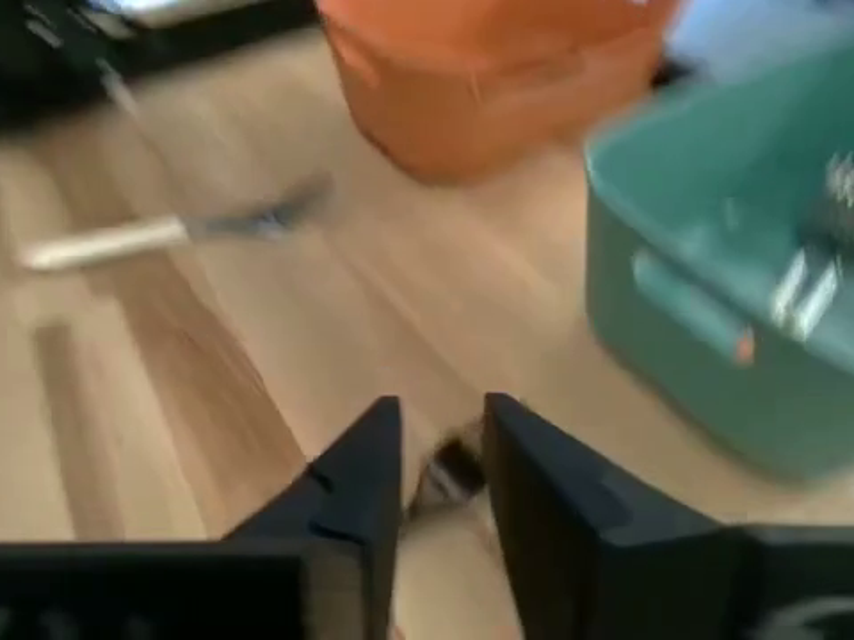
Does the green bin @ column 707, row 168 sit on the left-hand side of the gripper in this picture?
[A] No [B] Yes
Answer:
[A]
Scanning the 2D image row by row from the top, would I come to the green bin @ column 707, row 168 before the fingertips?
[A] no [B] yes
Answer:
[B]
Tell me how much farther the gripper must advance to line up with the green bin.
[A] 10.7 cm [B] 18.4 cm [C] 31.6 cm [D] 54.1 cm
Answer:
[B]
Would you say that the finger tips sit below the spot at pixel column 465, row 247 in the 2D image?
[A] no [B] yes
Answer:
[B]
